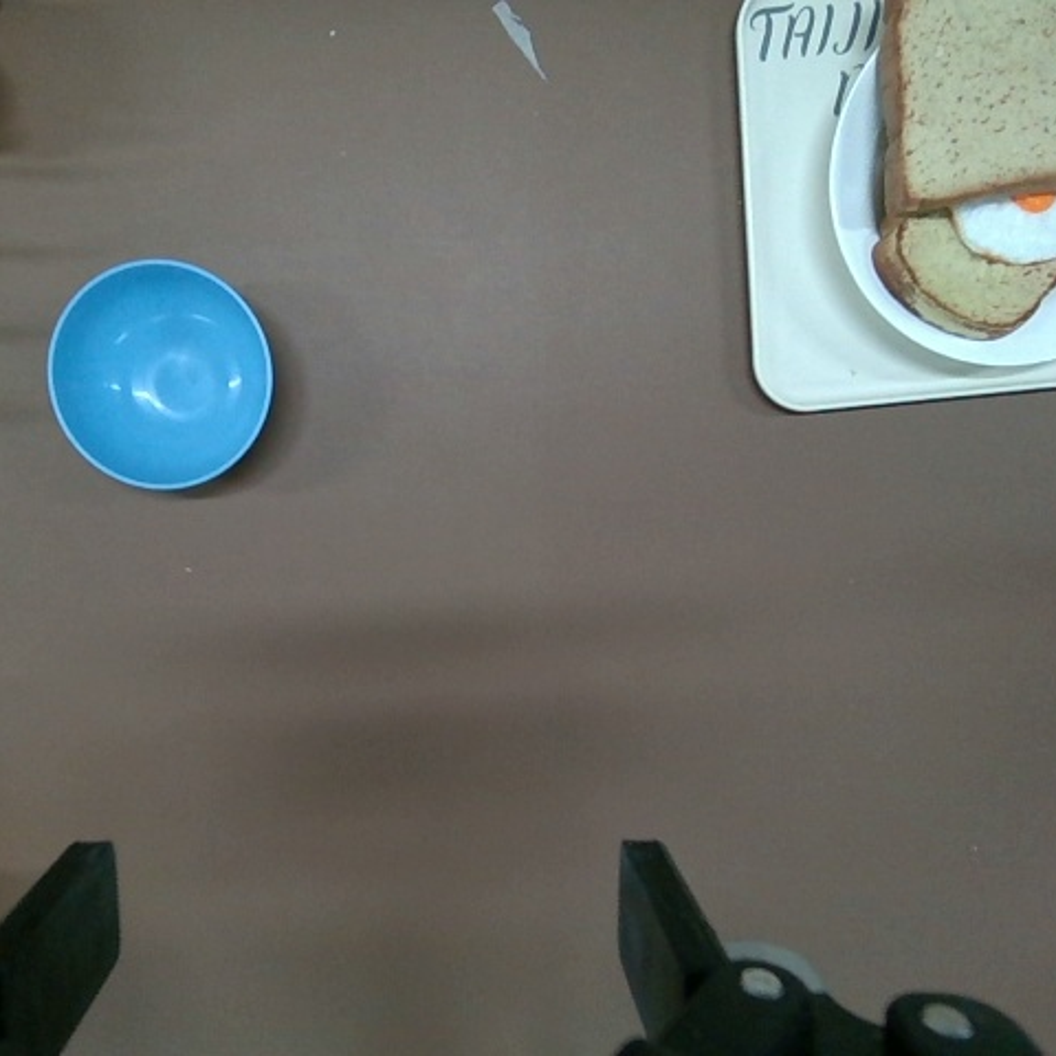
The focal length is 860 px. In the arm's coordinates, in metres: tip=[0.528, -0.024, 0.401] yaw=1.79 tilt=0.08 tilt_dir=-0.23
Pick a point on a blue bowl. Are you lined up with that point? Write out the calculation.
Blue bowl: at (161, 357)
Where the gripper would land: (430, 535)
Error right in the image ≈ -0.168 m
Error up in the image ≈ 0.119 m
Image right, in the arm's axes = (cos(yaw), sin(yaw)) = (cos(1.79), sin(1.79)) = (-0.217, 0.976)
Image up, in the arm's axes = (-sin(yaw), cos(yaw)) = (-0.976, -0.217)
Move = error right × image right + error up × image up = -0.168 × (-0.217, 0.976) + 0.119 × (-0.976, -0.217) = (-0.080, -0.190) m
Goal = tip + move = (0.528, -0.024) + (-0.080, -0.190) = (0.448, -0.214) m
Distance to move = √((-0.080)² + (-0.190)²) = 0.206 m
Lined up (within 0.02 m)? 0.206 ≥ 0.02, so no
